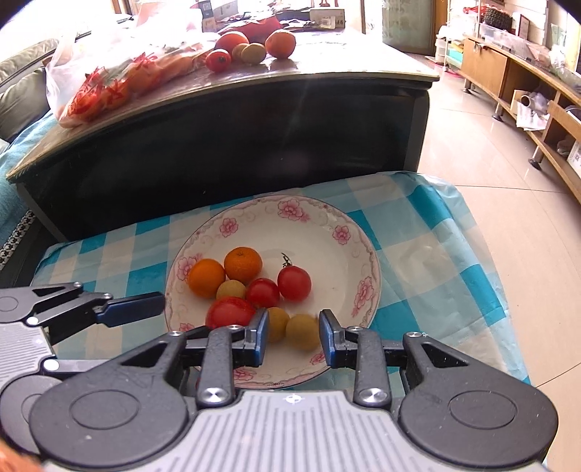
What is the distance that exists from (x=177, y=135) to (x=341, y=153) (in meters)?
0.182

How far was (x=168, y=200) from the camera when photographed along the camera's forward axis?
31.2cm

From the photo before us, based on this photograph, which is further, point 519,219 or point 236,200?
point 519,219

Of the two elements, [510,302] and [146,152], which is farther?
[510,302]

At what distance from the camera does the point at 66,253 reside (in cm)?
31.4

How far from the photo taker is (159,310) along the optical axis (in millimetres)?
178

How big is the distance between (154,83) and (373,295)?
0.333 metres

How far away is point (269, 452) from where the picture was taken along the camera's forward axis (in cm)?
4.0

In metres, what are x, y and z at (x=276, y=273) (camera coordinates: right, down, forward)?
(-0.016, 0.020, 0.248)

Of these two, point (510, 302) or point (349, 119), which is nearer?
point (349, 119)

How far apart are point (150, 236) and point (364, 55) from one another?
346 millimetres

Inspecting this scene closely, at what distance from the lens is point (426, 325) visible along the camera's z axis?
202 millimetres

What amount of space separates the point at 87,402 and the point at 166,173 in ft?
0.957

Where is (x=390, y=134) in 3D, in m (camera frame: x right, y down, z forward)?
(0.108, -0.133, 0.270)

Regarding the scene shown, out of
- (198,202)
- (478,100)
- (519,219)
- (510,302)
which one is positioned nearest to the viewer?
(198,202)

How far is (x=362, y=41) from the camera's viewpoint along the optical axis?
32.4 cm

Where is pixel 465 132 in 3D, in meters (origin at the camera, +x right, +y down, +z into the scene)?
(0.727, -0.507, 0.896)

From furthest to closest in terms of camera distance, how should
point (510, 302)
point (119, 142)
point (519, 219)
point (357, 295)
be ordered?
point (519, 219) → point (510, 302) → point (119, 142) → point (357, 295)

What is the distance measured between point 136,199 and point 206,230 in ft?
0.432

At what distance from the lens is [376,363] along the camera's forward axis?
7.2cm

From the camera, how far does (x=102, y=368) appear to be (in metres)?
0.057

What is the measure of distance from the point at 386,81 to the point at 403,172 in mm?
120

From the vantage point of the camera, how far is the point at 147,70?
23.3 cm
